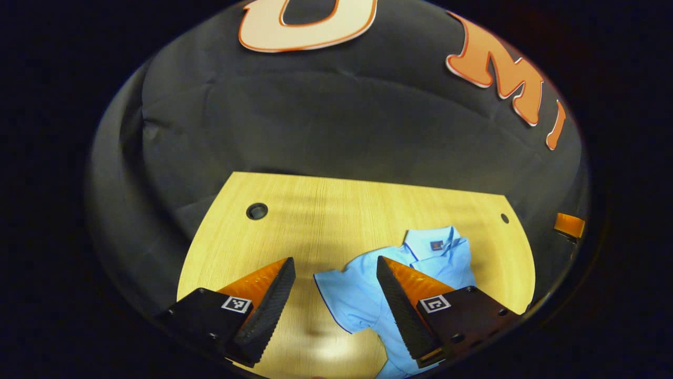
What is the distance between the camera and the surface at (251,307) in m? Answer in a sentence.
The estimated depth of the surface at (251,307) from the camera is 0.063 metres.

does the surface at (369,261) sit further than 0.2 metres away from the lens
yes

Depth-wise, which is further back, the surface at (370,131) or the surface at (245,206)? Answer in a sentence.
In this photo, of the surface at (370,131) and the surface at (245,206), the more distant one is the surface at (245,206).

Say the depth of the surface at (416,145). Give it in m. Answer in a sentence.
From the viewpoint of this photo, the surface at (416,145) is 0.354 metres away.

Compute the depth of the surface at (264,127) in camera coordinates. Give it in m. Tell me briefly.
The scene depth at the surface at (264,127) is 0.336 metres.

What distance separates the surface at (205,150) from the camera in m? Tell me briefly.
The surface at (205,150) sits 0.353 metres from the camera.

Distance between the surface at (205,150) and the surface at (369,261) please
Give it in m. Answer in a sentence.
The surface at (205,150) and the surface at (369,261) sit about 0.525 metres from each other.

